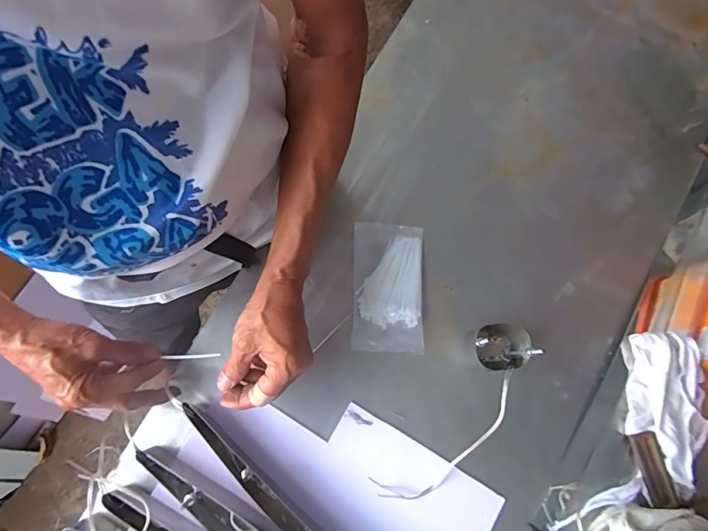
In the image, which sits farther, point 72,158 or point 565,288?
point 565,288

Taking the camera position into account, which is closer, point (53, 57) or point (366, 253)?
point (53, 57)

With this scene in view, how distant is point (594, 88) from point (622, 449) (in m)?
0.506

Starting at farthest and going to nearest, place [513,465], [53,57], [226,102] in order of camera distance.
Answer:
[513,465], [226,102], [53,57]

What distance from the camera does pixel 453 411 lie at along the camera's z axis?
0.478 metres

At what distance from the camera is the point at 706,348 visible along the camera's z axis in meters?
0.499

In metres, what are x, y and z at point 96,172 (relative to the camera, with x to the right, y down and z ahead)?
(-0.173, -0.062, 0.281)

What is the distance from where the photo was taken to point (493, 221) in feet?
1.860

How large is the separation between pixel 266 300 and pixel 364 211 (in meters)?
0.215

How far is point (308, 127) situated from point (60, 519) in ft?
4.304

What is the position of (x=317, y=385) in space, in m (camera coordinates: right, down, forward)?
(-0.044, 0.143, 0.492)

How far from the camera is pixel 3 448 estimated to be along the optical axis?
1.056 meters

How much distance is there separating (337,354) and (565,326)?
0.287 metres

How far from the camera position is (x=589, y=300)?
54.1cm

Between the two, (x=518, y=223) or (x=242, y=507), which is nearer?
(x=242, y=507)

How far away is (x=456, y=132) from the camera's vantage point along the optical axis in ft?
2.034

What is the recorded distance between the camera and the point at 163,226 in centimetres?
31.9

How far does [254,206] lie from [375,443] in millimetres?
295

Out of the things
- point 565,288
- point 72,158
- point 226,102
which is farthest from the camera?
point 565,288

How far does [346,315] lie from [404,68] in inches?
15.17

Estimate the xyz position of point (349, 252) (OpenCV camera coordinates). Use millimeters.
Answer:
(-7, -16, 528)

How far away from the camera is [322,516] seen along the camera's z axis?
44.1 centimetres

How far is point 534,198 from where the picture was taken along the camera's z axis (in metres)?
0.576
